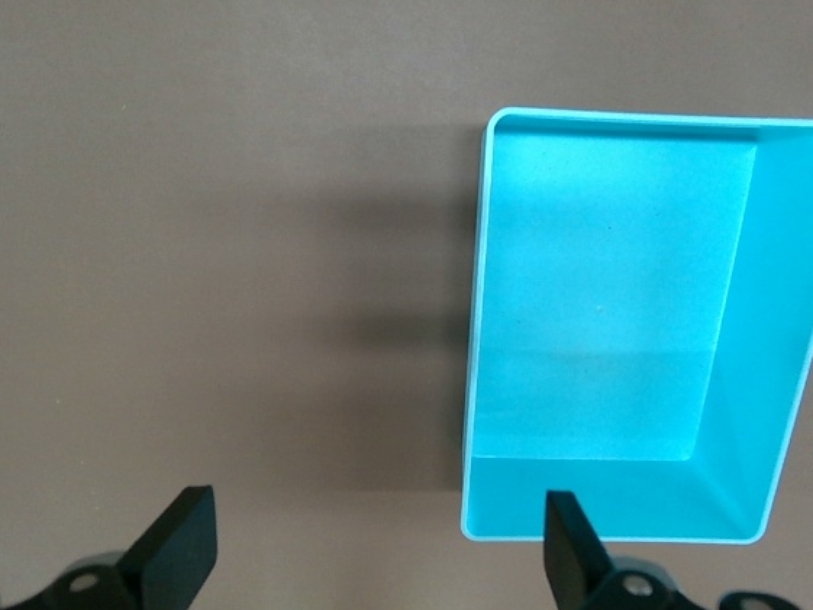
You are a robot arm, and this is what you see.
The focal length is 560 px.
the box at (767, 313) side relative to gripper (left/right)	right
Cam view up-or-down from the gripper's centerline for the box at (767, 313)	up
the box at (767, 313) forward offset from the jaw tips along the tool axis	27.0 cm
